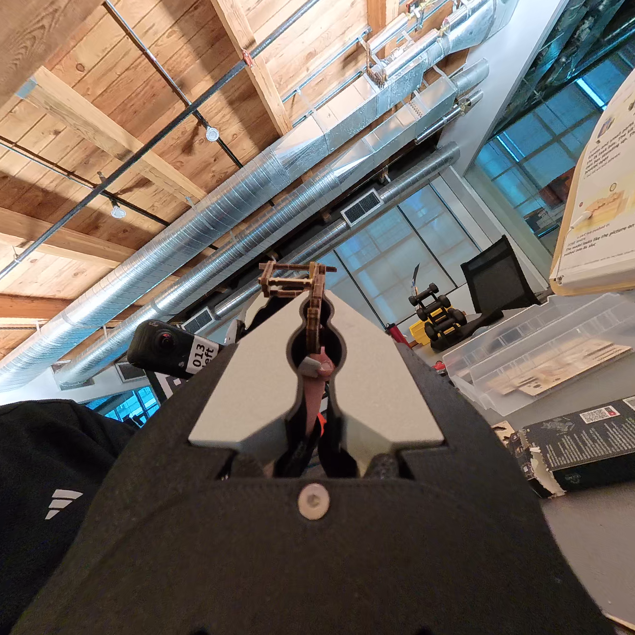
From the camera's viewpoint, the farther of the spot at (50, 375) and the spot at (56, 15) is the spot at (50, 375).
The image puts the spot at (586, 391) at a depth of 1.3 ft.
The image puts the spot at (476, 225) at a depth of 16.2 ft.
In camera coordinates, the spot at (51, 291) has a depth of 11.3 ft.
